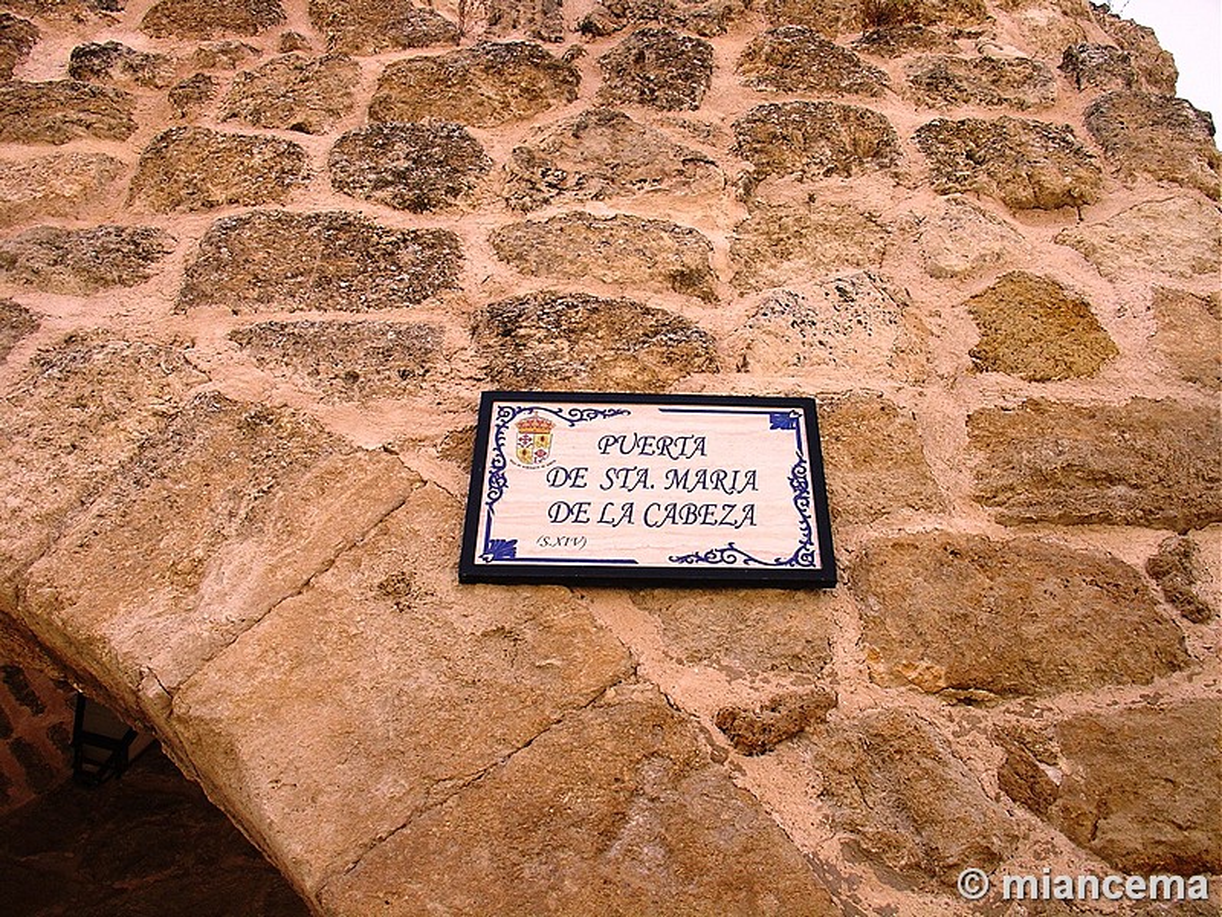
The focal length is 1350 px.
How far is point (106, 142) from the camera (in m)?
2.48
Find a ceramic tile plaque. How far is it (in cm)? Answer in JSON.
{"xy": [648, 492], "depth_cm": 195.8}
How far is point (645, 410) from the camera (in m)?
2.04
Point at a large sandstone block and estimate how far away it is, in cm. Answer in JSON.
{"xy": [387, 691], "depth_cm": 179.7}
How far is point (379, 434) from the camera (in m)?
2.04
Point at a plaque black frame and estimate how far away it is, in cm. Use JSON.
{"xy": [648, 572], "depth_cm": 188.5}
